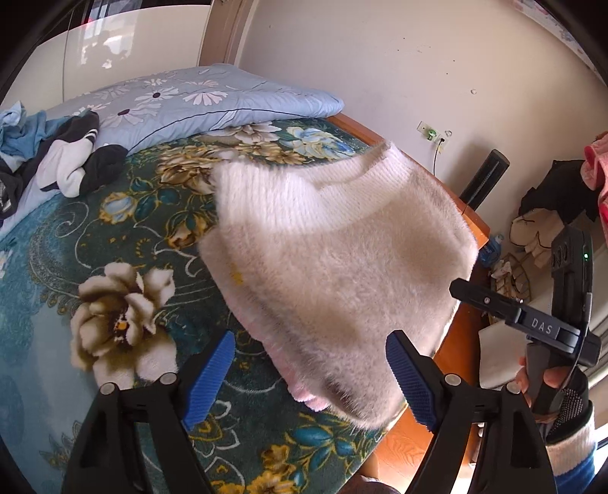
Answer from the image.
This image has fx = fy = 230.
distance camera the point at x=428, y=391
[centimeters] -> 6.5 cm or so.
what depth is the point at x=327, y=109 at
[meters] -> Approximately 0.650 m.
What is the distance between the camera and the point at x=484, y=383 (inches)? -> 28.6 in from the camera.
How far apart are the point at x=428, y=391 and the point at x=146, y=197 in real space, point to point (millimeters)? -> They're about 411 mm apart.
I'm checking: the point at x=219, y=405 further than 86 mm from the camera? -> Yep
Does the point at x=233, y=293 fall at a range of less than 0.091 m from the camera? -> Nope
